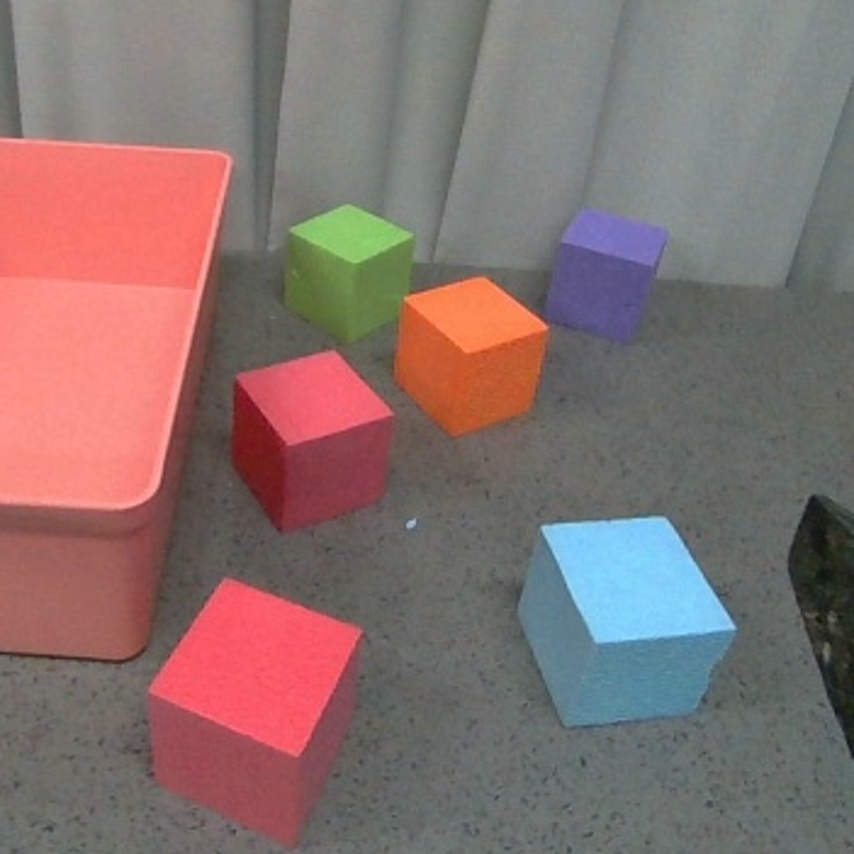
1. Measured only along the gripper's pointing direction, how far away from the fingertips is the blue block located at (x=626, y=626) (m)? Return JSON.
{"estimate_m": 0.194}
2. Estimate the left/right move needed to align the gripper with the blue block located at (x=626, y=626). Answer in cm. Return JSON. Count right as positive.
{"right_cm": 12.3}
